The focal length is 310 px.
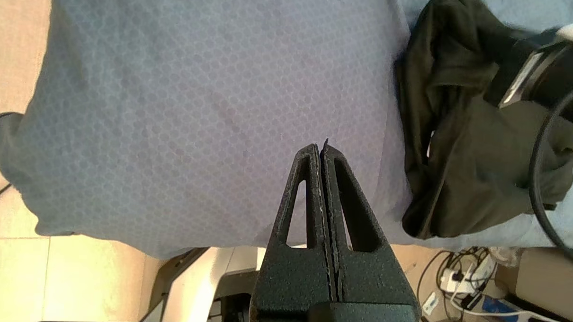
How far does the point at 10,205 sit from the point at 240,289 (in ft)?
1.645

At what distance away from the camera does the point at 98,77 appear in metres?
0.217

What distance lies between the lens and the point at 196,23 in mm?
226

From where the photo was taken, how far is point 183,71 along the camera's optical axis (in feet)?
0.748

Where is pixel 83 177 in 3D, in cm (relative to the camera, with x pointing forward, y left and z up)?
(23.3, 15.3, -1.3)

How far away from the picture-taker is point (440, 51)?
0.891 ft

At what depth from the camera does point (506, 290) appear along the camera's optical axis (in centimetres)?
128.4

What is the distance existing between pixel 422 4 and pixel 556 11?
0.302m

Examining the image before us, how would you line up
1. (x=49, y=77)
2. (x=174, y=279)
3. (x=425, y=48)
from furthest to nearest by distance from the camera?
(x=174, y=279)
(x=425, y=48)
(x=49, y=77)

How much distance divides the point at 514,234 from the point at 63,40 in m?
0.601

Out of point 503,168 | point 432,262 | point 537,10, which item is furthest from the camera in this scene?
point 432,262

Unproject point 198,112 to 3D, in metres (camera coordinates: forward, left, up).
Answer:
(0.237, 0.067, 0.037)

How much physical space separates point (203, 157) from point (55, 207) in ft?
0.406

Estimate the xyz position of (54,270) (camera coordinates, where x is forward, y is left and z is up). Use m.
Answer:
(0.676, 0.512, -0.242)

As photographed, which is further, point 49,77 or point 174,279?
point 174,279

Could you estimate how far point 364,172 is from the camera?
30.6 centimetres

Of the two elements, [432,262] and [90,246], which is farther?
[432,262]

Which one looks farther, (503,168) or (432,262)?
(432,262)

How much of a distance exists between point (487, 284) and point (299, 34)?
4.895 ft

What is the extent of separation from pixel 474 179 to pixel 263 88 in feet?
0.767

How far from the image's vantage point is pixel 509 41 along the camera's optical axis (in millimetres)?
240

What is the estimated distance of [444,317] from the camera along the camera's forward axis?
1238 mm

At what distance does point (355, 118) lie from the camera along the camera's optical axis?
0.946 feet
